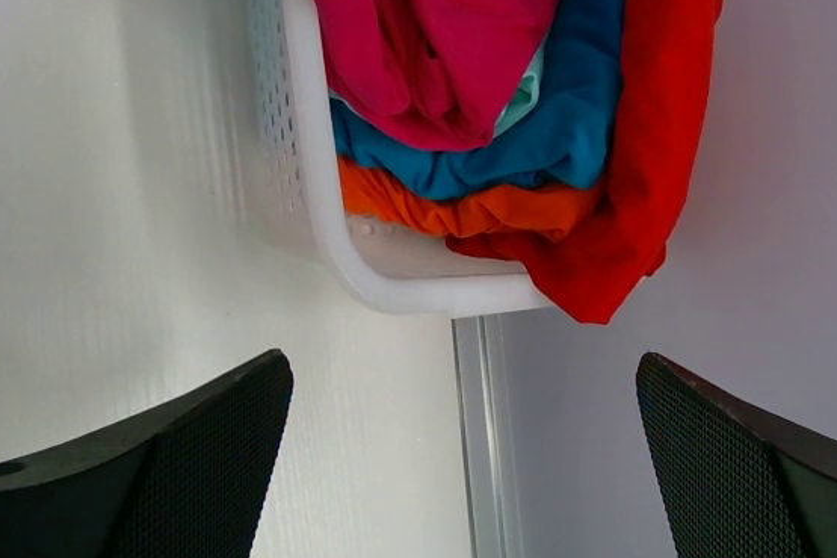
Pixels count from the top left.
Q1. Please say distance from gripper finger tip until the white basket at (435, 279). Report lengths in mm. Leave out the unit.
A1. 100

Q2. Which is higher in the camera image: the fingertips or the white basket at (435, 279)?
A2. the white basket at (435, 279)

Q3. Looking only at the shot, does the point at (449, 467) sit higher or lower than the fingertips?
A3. lower

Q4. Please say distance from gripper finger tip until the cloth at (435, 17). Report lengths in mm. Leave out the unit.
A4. 154

